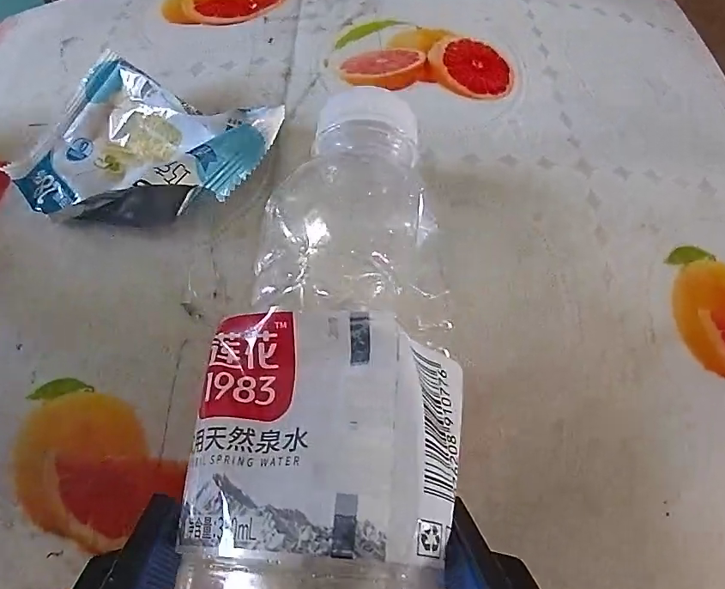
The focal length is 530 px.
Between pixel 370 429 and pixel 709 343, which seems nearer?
pixel 370 429

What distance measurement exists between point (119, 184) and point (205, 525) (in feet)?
0.471

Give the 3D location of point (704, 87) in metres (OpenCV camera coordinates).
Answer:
(0.188, -0.119, 0.230)

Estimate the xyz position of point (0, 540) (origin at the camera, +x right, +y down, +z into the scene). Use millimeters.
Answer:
(-121, 79, 132)

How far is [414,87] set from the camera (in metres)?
0.217

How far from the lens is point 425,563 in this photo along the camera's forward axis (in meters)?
0.096

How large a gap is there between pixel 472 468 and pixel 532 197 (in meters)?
0.102

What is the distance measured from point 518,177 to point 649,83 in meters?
0.113

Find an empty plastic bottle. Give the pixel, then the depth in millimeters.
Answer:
(342, 441), 103 millimeters

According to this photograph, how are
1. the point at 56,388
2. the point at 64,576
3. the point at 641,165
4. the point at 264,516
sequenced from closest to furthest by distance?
the point at 264,516
the point at 64,576
the point at 56,388
the point at 641,165

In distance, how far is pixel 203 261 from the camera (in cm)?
17.9

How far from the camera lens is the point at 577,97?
0.217 metres

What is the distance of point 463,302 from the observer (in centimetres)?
17.0

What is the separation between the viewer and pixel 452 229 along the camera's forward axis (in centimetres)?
18.3

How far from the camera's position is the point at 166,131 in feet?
0.627

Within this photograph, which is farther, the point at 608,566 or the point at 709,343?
the point at 709,343

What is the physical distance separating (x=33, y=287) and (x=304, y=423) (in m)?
0.140

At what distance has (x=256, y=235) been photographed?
184mm
